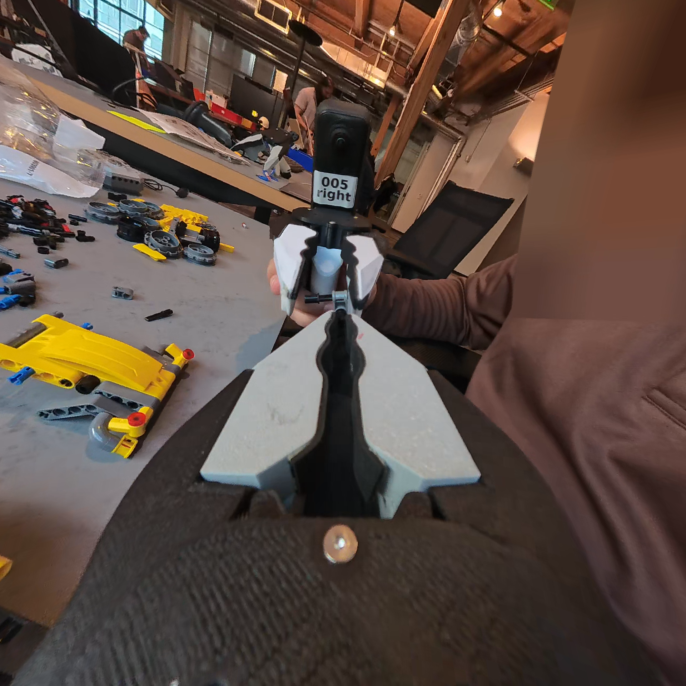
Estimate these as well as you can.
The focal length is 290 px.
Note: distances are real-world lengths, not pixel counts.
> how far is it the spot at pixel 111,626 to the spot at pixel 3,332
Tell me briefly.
24.0 centimeters or so.
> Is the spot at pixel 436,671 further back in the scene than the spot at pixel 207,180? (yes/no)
no
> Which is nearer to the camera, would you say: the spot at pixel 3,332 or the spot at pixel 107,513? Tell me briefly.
I'd say the spot at pixel 107,513.
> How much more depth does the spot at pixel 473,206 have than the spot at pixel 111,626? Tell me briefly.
About 111.7 centimeters.
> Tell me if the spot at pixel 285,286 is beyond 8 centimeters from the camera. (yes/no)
yes
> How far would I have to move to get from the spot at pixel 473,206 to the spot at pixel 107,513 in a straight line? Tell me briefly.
Around 135.9 centimeters.
